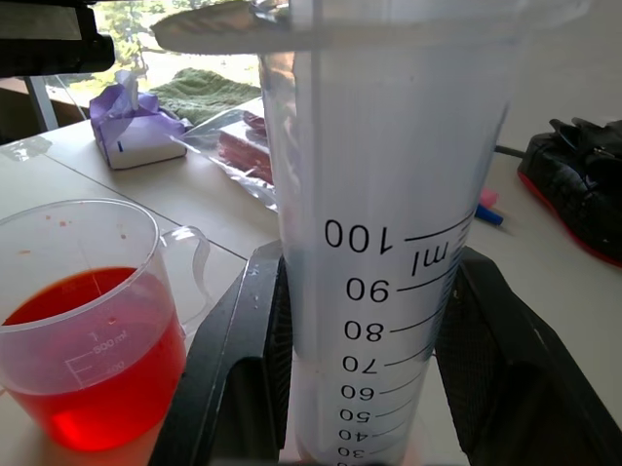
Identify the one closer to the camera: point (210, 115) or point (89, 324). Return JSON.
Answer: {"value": "point (89, 324)"}
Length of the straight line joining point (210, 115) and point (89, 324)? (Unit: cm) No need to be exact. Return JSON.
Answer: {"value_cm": 47}
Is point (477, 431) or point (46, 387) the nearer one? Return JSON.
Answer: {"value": "point (477, 431)"}
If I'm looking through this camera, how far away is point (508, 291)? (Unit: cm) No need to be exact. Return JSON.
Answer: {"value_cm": 7}
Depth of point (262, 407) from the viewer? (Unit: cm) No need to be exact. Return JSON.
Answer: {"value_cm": 6}
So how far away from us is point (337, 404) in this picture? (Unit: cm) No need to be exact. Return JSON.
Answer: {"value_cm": 8}
